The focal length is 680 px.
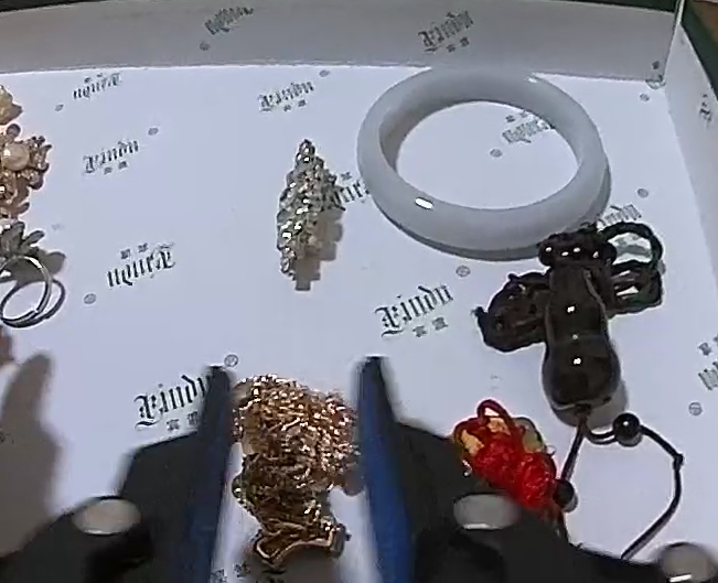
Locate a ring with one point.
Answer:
(25,293)

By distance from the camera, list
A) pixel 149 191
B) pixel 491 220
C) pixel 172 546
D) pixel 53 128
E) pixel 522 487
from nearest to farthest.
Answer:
pixel 172 546 → pixel 522 487 → pixel 491 220 → pixel 149 191 → pixel 53 128

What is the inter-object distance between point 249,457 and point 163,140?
0.112 metres

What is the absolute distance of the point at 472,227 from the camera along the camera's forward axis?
164mm

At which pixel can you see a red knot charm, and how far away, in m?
(505, 452), 0.121 m

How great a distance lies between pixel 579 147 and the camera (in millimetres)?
182

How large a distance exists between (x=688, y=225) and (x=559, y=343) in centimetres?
6.5

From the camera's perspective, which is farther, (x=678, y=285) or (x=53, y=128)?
(x=53, y=128)

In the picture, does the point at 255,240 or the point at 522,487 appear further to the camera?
the point at 255,240

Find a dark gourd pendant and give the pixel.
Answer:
(577, 314)

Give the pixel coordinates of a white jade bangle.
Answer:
(479, 159)

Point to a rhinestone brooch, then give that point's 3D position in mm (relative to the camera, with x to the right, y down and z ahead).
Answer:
[309, 207], at (-13, -22, 176)

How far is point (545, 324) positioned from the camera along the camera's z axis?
14.6 cm

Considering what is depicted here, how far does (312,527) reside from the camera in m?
0.126

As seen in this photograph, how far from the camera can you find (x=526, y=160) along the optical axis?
0.608 ft

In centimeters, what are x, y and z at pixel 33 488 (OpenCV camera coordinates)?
(-7.1, 4.6, 13.4)

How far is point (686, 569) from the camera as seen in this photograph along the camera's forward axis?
7.2 cm

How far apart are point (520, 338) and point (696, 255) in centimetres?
5.7

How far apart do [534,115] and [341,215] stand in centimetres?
7.0

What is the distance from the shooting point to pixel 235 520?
131 mm

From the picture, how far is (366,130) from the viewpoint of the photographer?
0.186 m

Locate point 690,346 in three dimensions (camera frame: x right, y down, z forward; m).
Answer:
(0.079, 0.015, 0.147)
